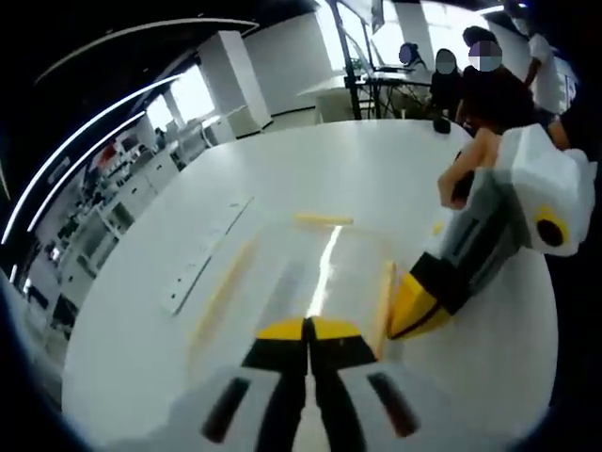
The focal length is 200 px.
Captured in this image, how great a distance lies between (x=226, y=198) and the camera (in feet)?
1.499

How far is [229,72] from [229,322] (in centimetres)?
438.9

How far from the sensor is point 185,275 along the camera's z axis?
0.301 metres

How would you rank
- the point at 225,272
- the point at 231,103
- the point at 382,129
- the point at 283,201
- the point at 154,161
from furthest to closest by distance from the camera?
the point at 231,103 → the point at 154,161 → the point at 382,129 → the point at 283,201 → the point at 225,272

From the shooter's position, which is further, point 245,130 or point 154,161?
point 245,130

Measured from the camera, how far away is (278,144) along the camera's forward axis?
0.630 metres

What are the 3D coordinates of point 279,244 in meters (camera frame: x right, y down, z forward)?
(-0.038, 0.029, 0.298)

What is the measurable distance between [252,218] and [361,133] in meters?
0.417

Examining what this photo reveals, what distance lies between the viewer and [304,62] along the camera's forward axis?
3.338m

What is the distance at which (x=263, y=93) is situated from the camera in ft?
13.383

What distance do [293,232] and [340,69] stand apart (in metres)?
4.560

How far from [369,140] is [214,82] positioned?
4392 millimetres

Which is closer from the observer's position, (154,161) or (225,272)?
(225,272)

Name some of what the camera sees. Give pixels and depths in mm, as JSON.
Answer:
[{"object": "white power strip", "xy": [202, 259], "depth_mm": 320}]

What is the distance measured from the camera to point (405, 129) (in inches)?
19.74

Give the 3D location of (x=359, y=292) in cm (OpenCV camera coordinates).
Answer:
(6.2, 7.6, 21.1)

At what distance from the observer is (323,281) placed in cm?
23.5

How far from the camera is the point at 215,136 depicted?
2382 mm
